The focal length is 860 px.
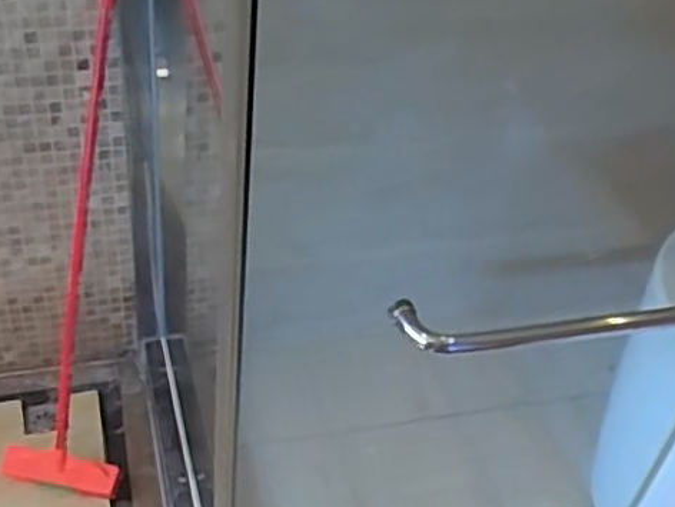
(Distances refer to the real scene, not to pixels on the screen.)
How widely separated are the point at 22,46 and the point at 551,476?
120.6cm

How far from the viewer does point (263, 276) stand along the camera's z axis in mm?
1673

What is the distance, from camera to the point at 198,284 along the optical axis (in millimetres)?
1635

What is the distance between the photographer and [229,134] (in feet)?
4.46

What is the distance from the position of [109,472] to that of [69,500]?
8.5cm

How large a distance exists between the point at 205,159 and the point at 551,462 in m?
0.88

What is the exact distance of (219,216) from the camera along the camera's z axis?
1.51m

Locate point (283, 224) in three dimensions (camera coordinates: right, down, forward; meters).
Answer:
(-0.101, -0.053, 1.612)

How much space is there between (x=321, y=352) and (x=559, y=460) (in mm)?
506

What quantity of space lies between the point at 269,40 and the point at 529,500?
96.2 cm

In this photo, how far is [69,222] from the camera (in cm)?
144.7

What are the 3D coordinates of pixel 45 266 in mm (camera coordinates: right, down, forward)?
(-519, 22, 1498)

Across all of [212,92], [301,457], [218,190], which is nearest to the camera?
[212,92]

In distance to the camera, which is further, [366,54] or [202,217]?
[202,217]

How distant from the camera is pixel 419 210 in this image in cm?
162.3

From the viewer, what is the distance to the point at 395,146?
1507 millimetres

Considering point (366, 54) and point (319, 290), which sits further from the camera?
point (319, 290)

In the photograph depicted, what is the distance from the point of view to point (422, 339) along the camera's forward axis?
0.91 meters

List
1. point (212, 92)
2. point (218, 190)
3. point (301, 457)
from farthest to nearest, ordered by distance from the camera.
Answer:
point (301, 457) > point (218, 190) > point (212, 92)

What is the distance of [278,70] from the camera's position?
1357 mm

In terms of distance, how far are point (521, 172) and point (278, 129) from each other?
44.6cm

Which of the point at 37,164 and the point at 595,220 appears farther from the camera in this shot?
the point at 595,220

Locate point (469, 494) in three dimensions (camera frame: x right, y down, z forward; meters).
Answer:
(0.247, 0.454, 1.625)
